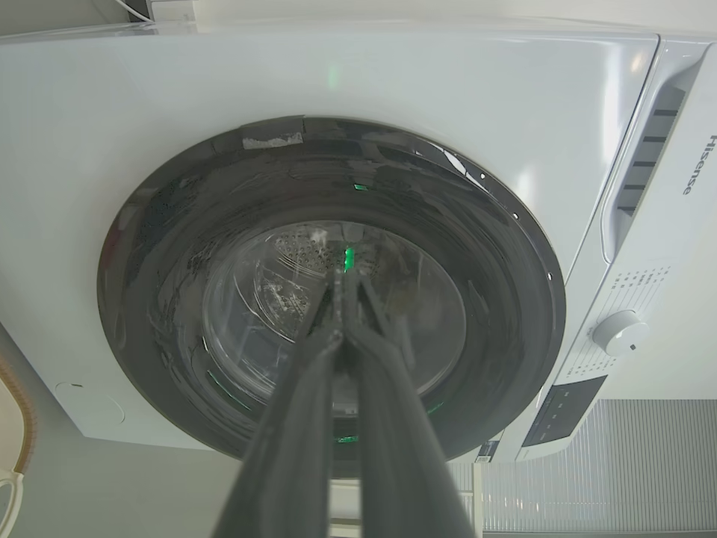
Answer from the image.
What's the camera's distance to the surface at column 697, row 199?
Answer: 34.5 cm
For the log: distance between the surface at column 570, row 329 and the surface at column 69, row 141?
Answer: 56.4 cm
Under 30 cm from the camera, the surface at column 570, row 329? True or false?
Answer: false
